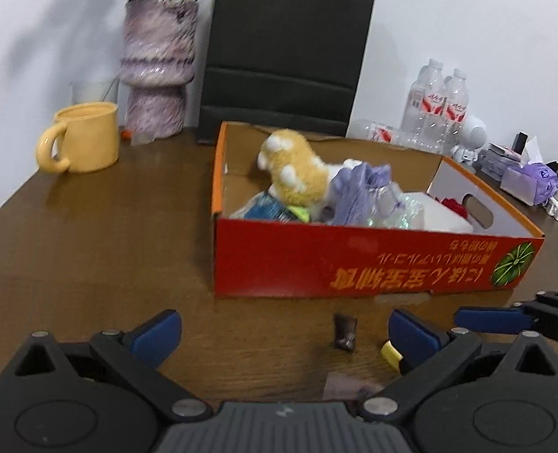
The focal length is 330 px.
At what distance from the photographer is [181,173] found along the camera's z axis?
0.41m

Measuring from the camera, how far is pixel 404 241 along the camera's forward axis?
22.4 cm

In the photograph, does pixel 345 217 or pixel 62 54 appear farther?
pixel 62 54

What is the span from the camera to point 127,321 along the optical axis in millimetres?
200

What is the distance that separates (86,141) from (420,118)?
0.62 metres

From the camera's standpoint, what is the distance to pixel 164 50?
42.8 cm

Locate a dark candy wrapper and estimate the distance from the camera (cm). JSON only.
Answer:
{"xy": [344, 331], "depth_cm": 22.0}

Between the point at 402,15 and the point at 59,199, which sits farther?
the point at 402,15

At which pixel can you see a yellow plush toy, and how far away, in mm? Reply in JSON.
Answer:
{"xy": [292, 166], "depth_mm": 329}

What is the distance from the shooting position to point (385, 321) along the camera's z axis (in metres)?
0.24

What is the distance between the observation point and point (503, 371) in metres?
0.06

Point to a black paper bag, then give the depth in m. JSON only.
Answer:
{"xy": [288, 52], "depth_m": 0.469}

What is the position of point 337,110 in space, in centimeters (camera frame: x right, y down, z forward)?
(9.7, -19.7, 52.5)

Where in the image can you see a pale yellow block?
[390, 353]

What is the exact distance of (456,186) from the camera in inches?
16.17

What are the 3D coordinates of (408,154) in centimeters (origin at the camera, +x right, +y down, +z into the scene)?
(18.4, -10.4, 43.4)

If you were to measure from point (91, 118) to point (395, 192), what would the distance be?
0.36 meters

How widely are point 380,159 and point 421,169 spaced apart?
73 mm

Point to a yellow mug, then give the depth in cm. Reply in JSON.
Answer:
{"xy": [82, 143], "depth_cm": 35.8}

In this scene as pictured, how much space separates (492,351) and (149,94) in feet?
1.78

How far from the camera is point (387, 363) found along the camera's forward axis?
202mm

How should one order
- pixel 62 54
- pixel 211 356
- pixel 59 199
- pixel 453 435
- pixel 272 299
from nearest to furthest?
pixel 453 435, pixel 211 356, pixel 272 299, pixel 59 199, pixel 62 54

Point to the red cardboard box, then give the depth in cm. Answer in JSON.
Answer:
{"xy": [376, 265], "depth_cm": 23.3}
